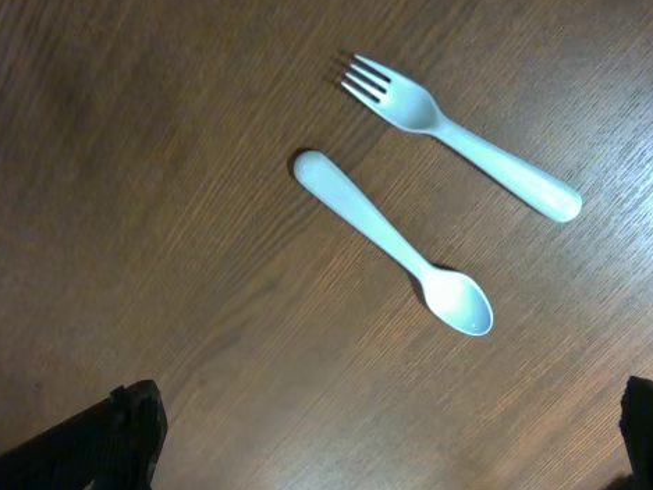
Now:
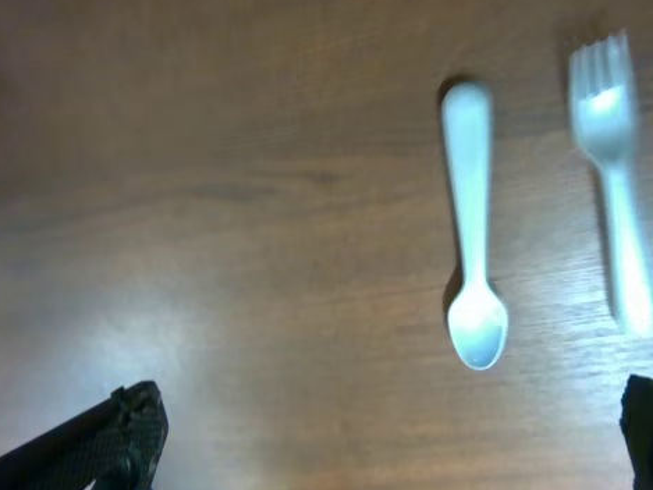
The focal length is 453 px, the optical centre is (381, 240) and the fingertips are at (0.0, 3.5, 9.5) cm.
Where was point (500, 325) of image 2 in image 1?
[473, 288]
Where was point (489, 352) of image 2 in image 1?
[484, 315]
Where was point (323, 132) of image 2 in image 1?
[245, 257]
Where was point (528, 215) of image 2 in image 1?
[419, 200]
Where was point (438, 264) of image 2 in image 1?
[393, 280]
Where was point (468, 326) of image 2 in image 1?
[451, 307]
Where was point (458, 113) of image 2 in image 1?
[311, 177]
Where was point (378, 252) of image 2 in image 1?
[347, 305]
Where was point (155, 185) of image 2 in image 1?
[175, 376]
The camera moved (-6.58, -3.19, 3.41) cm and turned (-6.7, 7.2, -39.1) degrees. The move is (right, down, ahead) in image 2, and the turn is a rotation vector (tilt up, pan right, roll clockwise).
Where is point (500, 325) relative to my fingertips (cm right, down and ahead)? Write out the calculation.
In image 1: (473, 288)
Lens distortion: small
Without the rotation = (473, 288) rotated by (6.7, -7.2, 39.1) degrees = (386, 266)
Parallax in x = 386 - 500 = -114 px
Pixels from centre = 386 - 381 = 5 px
Depth = (focal length * move right - pixels from centre * move ahead) / parallax = (453 * (-6.58) - 5 * 3.41) / (-114) = (-2980.74 - 17.05) / (-114) = -2997.79 / (-114) = 26.3 cm
Right of the camera = (x - centre x) * depth / focal length = (500 - 381) * 26.3 / 453 = 6.9 cm
Down from the camera = (y - centre y) * depth / focal length = (325 - 240) * 26.3 / 453 = 4.9 cm
Offset = (right, down, depth) - fingertips = (6.9, 4.9, 26.3) - (0.0, 3.5, 9.5) = (6.9, 1.4, 16.8) cm
Would the fingertips close on that exact spot? no
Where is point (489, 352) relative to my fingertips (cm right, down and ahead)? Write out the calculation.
In image 1: (484, 315)
Lens distortion: small
Without the rotation = (484, 315) rotated by (6.7, -7.2, 39.1) degrees = (378, 293)
Parallax in x = 378 - 489 = -111 px
Pixels from centre = 378 - 381 = -3 px
Depth = (focal length * move right - pixels from centre * move ahead) / parallax = (453 * (-6.58) - (-3) * 3.41) / (-111) = (-2980.74 - (-10.23)) / (-111) = -2970.51 / (-111) = 26.8 cm
Right of the camera = (x - centre x) * depth / focal length = (489 - 381) * 26.8 / 453 = 6.4 cm
Down from the camera = (y - centre y) * depth / focal length = (352 - 240) * 26.8 / 453 = 6.6 cm
Offset = (right, down, depth) - fingertips = (6.4, 6.6, 26.8) - (0.0, 3.5, 9.5) = (6.4, 3.1, 17.3) cm
Would the fingertips close on that exact spot? no
